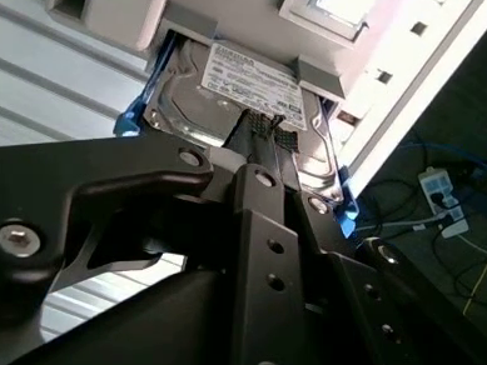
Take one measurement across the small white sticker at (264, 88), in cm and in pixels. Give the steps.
Real size ~ 6.0 cm
Edges: (208, 64), (303, 106)
Size in pixels = sqrt((303 - 208)**2 + (106 - 64)**2) = 104 px
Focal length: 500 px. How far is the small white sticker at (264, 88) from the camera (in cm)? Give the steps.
Distance from the camera = focal length * real size / size in pixels = 500 * 6.0 / 104 = 28.8 cm
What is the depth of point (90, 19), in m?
0.199
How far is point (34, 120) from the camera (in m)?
0.391
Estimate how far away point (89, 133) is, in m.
0.394
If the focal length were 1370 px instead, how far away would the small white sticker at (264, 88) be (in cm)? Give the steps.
Distance from the camera = focal length * real size / size in pixels = 1370 * 6.0 / 104 = 79.0 cm
